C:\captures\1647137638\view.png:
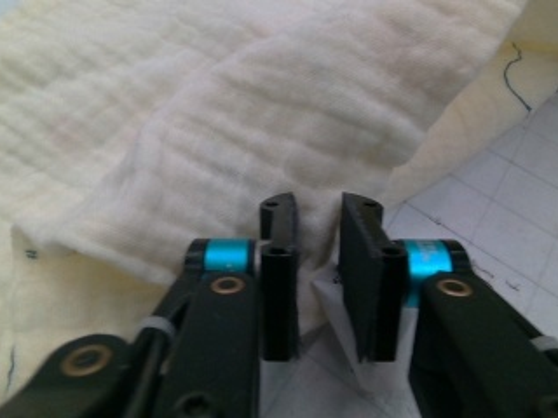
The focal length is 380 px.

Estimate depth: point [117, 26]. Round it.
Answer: In camera coordinates, point [117, 26] has a depth of 6in.
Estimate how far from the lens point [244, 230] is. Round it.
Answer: From the lens, point [244, 230] is about 4in away.
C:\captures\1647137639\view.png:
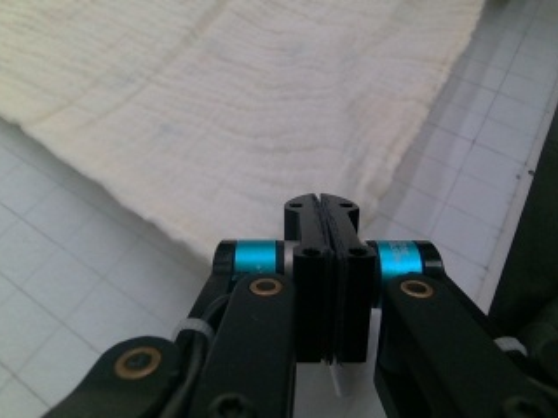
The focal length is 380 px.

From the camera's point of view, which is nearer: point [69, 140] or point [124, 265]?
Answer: The nearer to the camera, of point [69, 140] and point [124, 265], is point [124, 265].
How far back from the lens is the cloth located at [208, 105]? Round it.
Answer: The distance between the lens and the cloth located at [208, 105] is 7in.
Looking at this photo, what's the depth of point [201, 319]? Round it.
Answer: From the viewpoint of this photo, point [201, 319] is 3in away.
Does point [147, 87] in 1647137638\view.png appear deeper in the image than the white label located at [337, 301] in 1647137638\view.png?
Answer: yes
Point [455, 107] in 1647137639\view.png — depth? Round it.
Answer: The camera depth at point [455, 107] in 1647137639\view.png is 7in.
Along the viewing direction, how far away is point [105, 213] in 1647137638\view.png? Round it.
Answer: The depth of point [105, 213] in 1647137638\view.png is 4in.
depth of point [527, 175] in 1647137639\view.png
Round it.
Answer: Point [527, 175] in 1647137639\view.png appears at a camera distance of 6in.
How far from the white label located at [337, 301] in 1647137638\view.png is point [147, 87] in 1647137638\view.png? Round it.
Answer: Taking depth into account, point [147, 87] in 1647137638\view.png and the white label located at [337, 301] in 1647137638\view.png are 4in apart.
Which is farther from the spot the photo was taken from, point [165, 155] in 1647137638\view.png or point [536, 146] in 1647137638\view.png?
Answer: Between point [165, 155] in 1647137638\view.png and point [536, 146] in 1647137638\view.png, the one lying at greater depth is point [536, 146] in 1647137638\view.png.
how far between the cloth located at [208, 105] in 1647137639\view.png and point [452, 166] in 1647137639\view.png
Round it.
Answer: The distance separating the cloth located at [208, 105] in 1647137639\view.png and point [452, 166] in 1647137639\view.png is roughly 5in.
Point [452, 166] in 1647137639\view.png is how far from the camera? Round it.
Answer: The camera is separated from point [452, 166] in 1647137639\view.png by 7in.
